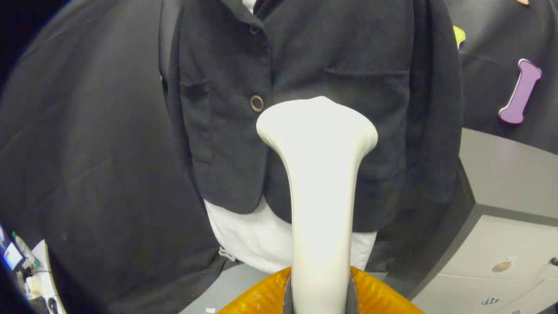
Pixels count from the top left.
far object the white shirt at (261, 238) vs the garment steamer at (317, 203): the white shirt
far object the dark jacket at (317, 63) vs pixel (251, 66): pixel (251, 66)
far object pixel (512, 147) vs pixel (331, 19): pixel (512, 147)
